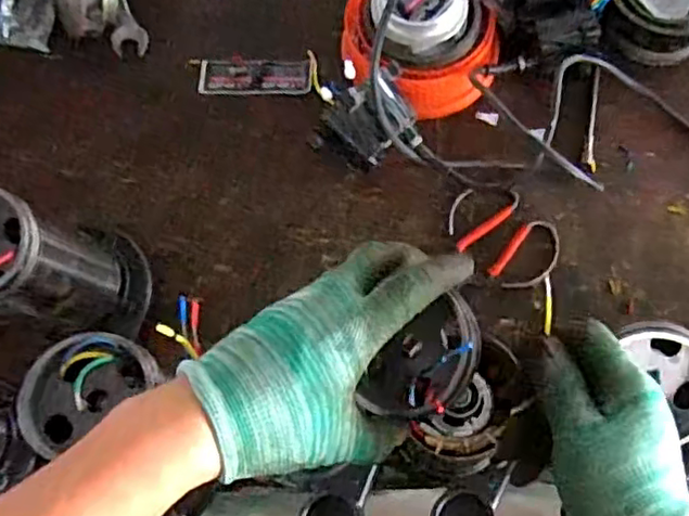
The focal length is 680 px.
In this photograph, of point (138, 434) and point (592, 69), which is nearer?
point (138, 434)

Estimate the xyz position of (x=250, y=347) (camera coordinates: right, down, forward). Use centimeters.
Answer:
(-4.9, 4.9, 37.4)

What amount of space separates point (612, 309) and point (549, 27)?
29.0cm

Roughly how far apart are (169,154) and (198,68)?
104mm

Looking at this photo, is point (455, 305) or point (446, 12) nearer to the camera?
point (455, 305)

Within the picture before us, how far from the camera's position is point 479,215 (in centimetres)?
69.3

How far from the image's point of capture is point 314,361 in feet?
1.177

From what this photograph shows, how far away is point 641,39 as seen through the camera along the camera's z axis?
69.0 centimetres

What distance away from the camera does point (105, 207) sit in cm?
73.7

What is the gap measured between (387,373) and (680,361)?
20.0cm

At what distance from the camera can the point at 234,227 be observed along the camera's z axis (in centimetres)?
72.3

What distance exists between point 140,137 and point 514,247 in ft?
1.366

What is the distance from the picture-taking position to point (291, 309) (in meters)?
0.385

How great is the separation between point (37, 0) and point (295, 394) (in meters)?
0.610

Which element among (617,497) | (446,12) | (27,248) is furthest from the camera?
(446,12)

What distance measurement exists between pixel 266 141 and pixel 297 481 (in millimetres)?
355

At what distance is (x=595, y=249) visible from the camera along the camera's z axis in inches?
26.48

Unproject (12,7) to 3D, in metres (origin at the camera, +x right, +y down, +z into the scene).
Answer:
(-0.337, -0.258, 0.768)

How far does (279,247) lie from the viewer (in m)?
0.705

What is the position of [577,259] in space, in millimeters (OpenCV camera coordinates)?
(239, 2, 671)

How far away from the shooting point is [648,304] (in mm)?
640

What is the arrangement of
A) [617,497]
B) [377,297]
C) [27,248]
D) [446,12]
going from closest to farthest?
[617,497] < [377,297] < [27,248] < [446,12]
